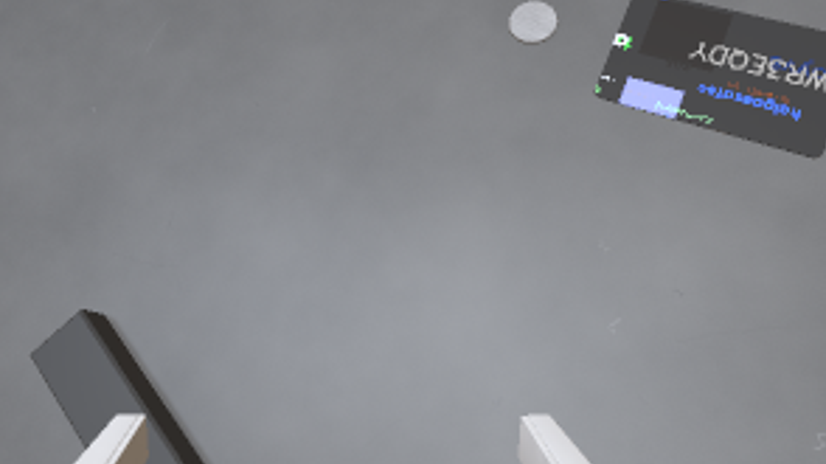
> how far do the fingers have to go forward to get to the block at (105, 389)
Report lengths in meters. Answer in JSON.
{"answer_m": 0.100}
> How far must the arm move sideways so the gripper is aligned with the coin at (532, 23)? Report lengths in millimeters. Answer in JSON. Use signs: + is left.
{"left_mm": -88}
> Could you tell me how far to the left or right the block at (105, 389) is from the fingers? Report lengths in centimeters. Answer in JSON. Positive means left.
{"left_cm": 9.4}
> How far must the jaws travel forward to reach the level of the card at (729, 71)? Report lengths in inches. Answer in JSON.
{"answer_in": 4.8}
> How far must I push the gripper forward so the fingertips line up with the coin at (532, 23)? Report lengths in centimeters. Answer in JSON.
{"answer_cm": 15.0}
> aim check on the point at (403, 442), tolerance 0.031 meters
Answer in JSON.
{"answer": false}
